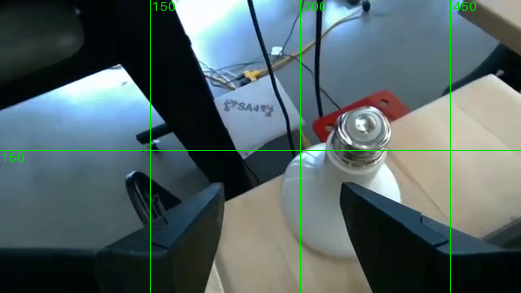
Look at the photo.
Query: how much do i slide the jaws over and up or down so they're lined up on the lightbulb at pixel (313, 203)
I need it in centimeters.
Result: 2.7 cm to the right / 4.7 cm down
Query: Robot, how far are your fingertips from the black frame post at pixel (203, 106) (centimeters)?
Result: 30.0 cm
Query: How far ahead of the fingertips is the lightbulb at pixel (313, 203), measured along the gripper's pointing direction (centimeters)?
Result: 6.9 cm
